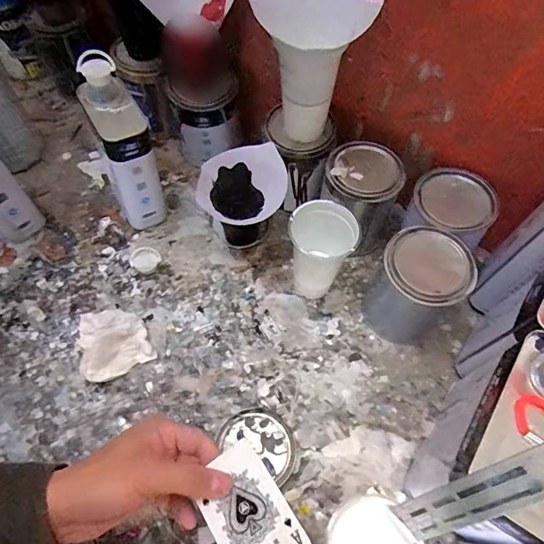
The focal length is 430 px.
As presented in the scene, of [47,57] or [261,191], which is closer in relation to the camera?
[261,191]

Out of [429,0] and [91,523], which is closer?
[91,523]

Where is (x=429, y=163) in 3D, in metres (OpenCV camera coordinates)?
(0.217, -0.149, 0.598)

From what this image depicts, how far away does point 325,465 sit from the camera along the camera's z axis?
0.514 m

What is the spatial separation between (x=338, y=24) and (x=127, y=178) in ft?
1.034

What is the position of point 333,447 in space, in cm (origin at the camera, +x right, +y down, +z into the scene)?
(7.5, 21.3, 52.0)

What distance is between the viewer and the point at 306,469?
0.510 metres

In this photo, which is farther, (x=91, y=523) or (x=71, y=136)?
(x=71, y=136)

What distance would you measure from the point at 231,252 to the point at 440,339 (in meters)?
0.323

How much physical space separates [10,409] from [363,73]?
23.90 inches

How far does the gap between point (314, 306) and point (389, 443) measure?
0.661ft

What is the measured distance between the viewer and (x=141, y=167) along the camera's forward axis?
1.839 feet

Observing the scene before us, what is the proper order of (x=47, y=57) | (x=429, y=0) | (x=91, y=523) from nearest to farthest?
(x=91, y=523)
(x=429, y=0)
(x=47, y=57)

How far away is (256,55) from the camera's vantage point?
0.574 m

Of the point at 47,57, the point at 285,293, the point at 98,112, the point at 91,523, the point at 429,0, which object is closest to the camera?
the point at 91,523

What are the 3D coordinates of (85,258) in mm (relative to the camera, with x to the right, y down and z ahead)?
(-274, -20, 637)

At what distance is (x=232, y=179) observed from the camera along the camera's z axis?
0.606 meters

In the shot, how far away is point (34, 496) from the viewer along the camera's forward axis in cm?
29.5

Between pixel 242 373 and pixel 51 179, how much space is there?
453 millimetres

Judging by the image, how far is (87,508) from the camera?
28.8 cm

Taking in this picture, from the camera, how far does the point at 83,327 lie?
56.6 centimetres

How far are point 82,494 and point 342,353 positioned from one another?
0.371m

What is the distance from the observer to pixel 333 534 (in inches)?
14.92
